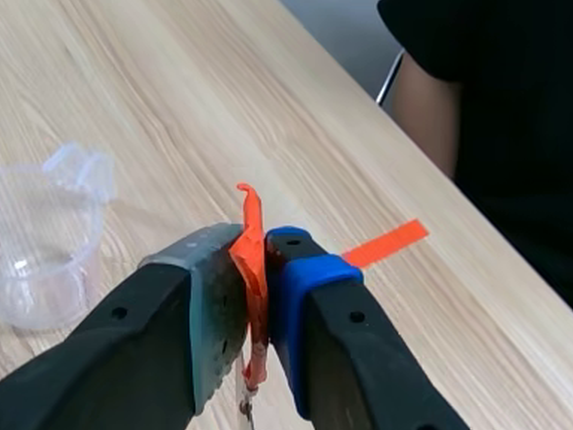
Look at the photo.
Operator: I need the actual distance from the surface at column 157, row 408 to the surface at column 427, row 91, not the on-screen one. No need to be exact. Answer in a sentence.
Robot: They're about 0.65 meters apart.
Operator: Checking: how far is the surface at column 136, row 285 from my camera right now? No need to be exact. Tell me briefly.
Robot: Somewhere near 0.10 meters.
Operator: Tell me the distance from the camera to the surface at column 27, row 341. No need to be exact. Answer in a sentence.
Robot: The surface at column 27, row 341 sits about 0.42 meters away.
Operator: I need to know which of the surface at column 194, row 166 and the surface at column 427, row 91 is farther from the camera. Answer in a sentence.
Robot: My answer is the surface at column 427, row 91.
